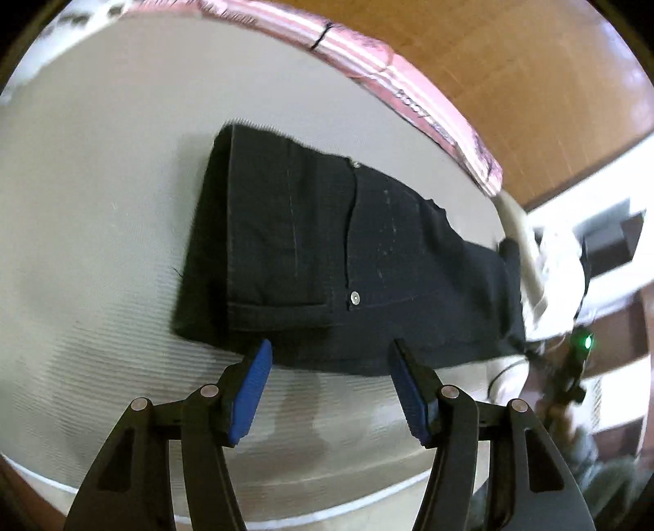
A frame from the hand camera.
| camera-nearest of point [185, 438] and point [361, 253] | Point [185, 438]. |
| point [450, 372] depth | 28.5cm. |
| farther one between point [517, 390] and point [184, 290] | Point [517, 390]. |
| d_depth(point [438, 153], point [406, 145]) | 10.2cm. |
